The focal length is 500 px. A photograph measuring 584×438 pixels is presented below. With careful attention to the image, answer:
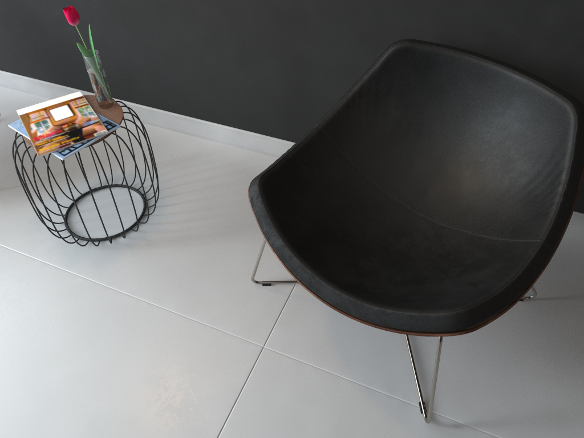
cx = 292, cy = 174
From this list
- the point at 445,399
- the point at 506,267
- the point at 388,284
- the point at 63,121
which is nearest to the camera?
the point at 506,267

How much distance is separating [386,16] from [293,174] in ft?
2.01

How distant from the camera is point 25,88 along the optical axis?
8.66 feet

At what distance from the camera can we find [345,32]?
1.74m

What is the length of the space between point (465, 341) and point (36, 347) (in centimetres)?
131

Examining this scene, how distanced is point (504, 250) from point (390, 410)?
537mm

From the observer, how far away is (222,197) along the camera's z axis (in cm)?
204

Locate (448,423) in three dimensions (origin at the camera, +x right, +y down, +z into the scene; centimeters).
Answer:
(42, 67, 136)

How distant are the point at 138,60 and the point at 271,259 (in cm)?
108

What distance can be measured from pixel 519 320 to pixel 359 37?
106 centimetres

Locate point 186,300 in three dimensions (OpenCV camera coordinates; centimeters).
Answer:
(-35, 42, 167)

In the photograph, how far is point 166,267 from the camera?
5.80 feet

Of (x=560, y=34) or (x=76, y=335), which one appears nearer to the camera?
(x=560, y=34)

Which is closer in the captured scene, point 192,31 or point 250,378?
point 250,378

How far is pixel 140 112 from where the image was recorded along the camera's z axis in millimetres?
2399

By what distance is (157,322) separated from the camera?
5.26ft

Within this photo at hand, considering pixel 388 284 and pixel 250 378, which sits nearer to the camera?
pixel 388 284

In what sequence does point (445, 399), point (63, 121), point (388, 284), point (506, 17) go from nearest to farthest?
point (388, 284) → point (445, 399) → point (506, 17) → point (63, 121)

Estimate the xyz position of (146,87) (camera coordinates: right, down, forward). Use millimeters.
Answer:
(-660, -393, 2291)

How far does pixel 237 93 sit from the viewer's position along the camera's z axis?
210cm

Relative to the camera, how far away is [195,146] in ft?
7.53

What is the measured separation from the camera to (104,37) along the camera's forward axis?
220cm

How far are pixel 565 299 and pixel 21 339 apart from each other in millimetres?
1739
